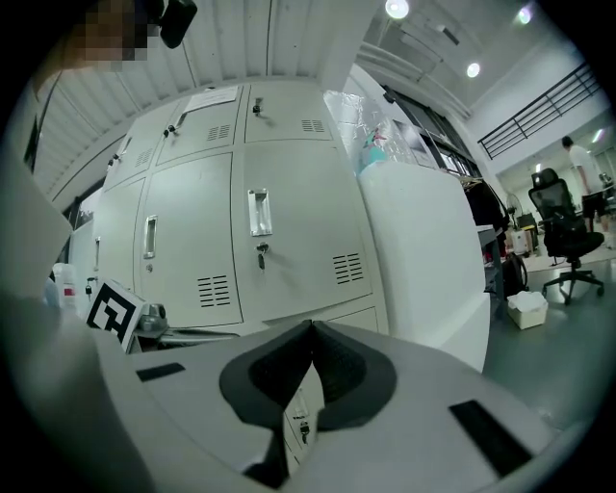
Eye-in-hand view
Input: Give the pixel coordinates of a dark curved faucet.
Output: Not in this picture.
